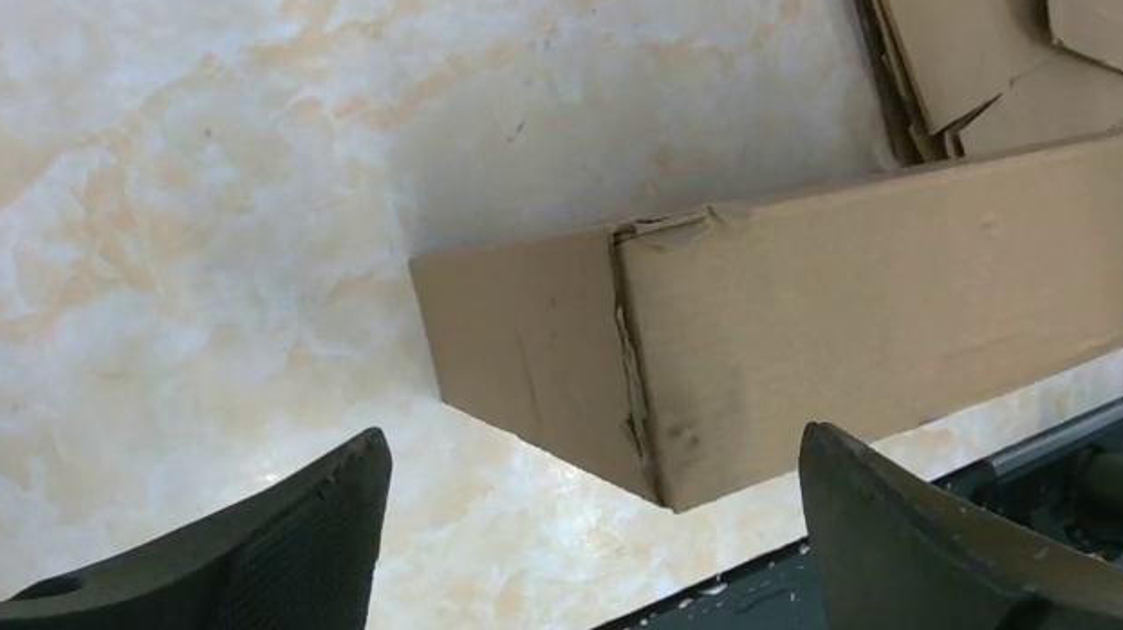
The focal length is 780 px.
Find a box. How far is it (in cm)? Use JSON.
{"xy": [860, 305], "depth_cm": 18.4}
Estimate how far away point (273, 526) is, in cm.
9.4
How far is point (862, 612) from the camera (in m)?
0.114
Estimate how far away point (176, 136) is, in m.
0.279
